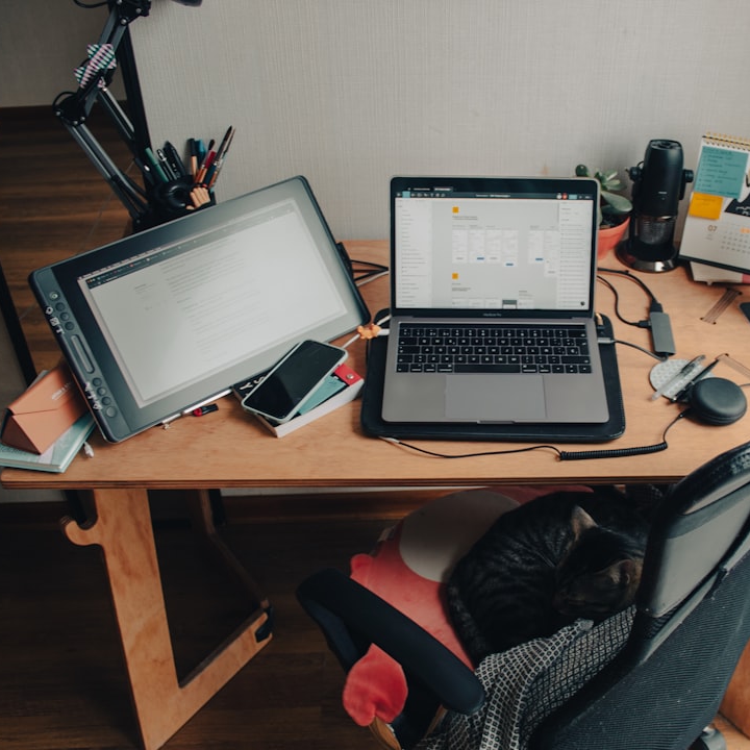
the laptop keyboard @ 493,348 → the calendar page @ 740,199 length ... 0.5 m
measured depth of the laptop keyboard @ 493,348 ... 1.7 m
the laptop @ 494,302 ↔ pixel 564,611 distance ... 0.5 m
